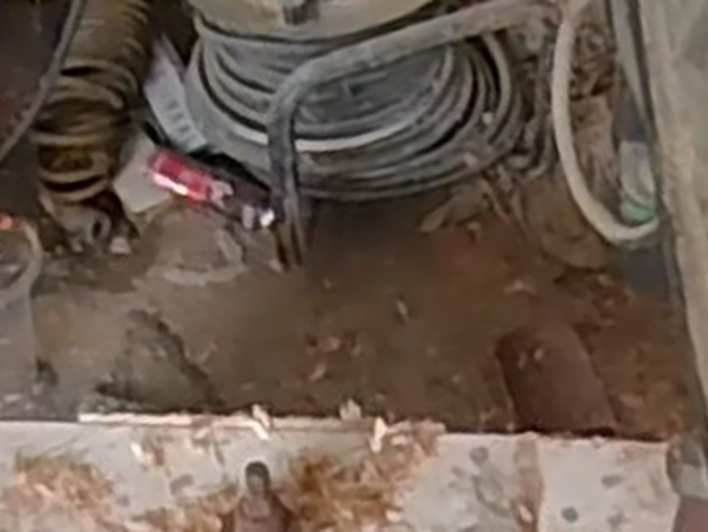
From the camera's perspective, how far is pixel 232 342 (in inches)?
41.95

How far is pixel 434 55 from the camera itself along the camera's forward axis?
1128mm

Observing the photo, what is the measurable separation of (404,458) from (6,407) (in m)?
0.406

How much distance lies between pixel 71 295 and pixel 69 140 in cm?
12.8

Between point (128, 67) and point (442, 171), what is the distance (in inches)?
10.06

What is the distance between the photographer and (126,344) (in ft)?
3.491

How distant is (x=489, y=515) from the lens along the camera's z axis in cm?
69.9

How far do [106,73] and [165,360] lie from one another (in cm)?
23.8

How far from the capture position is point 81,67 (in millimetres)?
1141

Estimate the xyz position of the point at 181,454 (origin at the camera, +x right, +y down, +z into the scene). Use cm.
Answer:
(-8.2, 8.9, 72.0)

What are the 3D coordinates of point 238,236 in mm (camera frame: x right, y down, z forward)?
(-86, -22, 1131)

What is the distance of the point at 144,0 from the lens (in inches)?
46.85

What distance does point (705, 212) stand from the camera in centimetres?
35.3

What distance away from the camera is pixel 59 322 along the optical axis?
42.47 inches

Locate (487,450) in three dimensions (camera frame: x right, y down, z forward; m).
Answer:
(0.062, 0.086, 0.726)

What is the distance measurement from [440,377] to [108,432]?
364 mm

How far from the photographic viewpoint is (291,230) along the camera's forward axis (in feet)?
3.397

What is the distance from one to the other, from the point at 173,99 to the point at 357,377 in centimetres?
28.3
